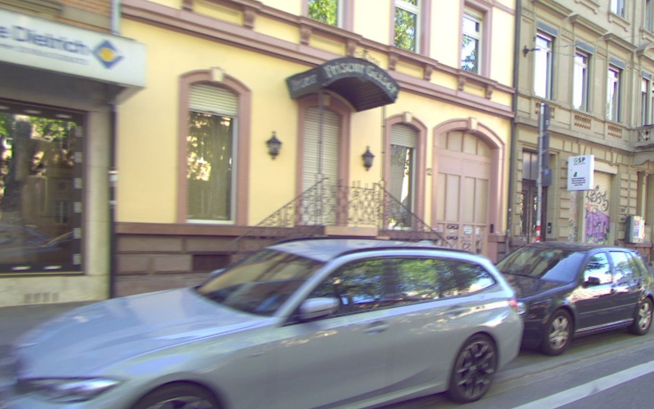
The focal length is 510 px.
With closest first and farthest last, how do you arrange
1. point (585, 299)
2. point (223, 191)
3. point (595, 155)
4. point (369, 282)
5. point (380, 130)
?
1. point (369, 282)
2. point (585, 299)
3. point (223, 191)
4. point (380, 130)
5. point (595, 155)

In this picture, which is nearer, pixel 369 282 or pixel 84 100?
pixel 369 282

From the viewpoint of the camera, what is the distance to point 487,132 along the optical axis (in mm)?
14684

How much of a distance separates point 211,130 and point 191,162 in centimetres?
78

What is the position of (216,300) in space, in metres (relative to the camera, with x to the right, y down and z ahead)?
(-0.82, 0.69, 3.94)

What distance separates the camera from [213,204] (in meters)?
10.8

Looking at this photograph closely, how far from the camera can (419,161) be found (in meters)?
13.2

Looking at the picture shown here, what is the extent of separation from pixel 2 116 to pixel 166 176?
9.25ft

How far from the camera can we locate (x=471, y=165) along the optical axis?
14657 mm

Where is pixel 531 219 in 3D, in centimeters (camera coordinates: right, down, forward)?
(663, 46, 1613)

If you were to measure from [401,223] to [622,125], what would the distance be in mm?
11403

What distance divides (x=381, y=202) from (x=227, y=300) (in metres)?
7.34

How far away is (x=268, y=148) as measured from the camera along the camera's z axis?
1082 cm

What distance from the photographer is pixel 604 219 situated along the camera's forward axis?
1854 cm

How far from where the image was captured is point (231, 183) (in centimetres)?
1083

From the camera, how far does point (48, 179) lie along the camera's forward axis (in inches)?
344

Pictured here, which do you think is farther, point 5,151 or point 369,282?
point 5,151

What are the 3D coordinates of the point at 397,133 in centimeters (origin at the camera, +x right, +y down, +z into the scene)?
(177, -170, 1294)

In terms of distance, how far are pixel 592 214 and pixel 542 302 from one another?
13.8 metres

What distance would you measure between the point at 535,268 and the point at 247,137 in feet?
20.0

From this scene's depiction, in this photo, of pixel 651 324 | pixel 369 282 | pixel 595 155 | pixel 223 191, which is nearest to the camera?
pixel 369 282

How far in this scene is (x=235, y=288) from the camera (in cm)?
489

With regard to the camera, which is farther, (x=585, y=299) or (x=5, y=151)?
(x=5, y=151)
